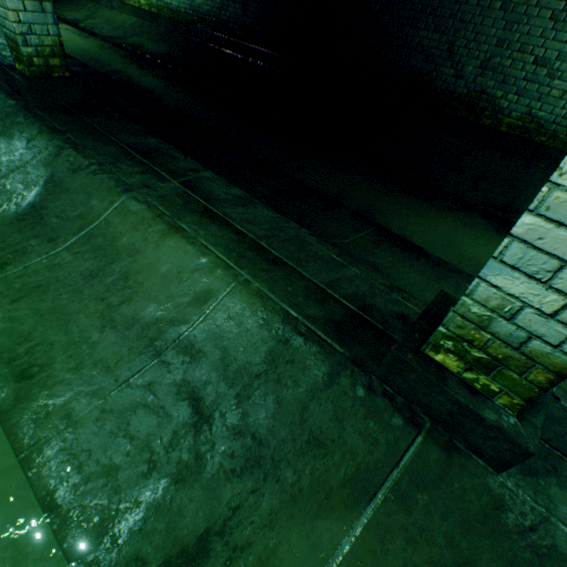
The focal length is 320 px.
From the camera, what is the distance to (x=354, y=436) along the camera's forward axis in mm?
1493

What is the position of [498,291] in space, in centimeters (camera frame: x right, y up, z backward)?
(76, -3, -116)

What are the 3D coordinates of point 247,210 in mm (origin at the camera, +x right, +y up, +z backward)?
(-292, 586, -2586)

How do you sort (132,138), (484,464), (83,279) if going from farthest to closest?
(132,138) → (83,279) → (484,464)

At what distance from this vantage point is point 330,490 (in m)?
1.41

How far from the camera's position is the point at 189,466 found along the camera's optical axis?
4.84 ft

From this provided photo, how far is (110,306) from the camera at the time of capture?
2025 mm

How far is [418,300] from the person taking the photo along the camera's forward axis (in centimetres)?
215

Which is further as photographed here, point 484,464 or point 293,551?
point 484,464

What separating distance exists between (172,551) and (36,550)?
580 millimetres

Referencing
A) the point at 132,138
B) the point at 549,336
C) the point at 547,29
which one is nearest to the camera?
the point at 549,336

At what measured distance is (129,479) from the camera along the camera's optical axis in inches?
56.1

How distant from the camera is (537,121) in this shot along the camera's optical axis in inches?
182

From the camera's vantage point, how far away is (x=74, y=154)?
2838 mm

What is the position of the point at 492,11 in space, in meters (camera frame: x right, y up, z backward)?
(2.84, 3.71, -4.45)

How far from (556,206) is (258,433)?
145 cm

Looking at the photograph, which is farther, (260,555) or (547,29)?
(547,29)

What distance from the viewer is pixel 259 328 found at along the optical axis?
5.93ft

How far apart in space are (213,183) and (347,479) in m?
2.41

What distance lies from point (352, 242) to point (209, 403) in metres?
1.96

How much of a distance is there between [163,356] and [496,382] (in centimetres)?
162

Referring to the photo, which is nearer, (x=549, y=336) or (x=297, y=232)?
(x=549, y=336)

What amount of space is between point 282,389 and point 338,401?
0.28 metres
